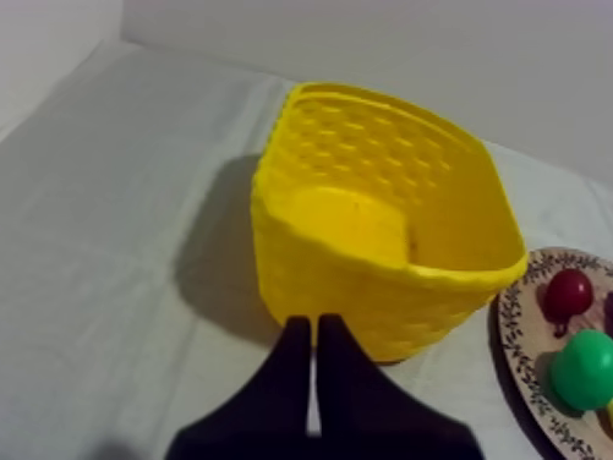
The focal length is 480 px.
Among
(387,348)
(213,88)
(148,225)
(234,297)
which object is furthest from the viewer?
(213,88)

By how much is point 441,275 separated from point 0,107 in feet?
1.517

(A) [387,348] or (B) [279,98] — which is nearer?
(A) [387,348]

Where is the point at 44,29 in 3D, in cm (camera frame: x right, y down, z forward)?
(-30.4, -23.4, 45.3)

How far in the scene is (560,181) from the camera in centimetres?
66.3

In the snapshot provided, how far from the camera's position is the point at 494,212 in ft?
1.173

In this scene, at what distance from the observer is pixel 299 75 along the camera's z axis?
0.671 meters

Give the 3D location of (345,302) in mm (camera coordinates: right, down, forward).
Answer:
(23, 44, 282)

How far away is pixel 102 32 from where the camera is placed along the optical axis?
59.8 centimetres

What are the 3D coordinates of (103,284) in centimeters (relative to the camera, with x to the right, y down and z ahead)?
(-15.3, 4.1, 33.2)

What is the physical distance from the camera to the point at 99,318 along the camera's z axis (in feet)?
1.018

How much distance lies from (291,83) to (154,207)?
0.335m

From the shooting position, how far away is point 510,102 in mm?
653

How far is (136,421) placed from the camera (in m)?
0.262

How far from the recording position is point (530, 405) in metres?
0.326

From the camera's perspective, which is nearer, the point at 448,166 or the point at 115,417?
the point at 115,417

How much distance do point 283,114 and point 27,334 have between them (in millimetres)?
248

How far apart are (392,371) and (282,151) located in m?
0.200

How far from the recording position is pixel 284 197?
1.455ft

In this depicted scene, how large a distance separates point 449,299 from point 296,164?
22.8 centimetres

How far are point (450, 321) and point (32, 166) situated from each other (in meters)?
0.399

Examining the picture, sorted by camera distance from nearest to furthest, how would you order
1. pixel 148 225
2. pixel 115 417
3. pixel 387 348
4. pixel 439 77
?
pixel 115 417 → pixel 387 348 → pixel 148 225 → pixel 439 77
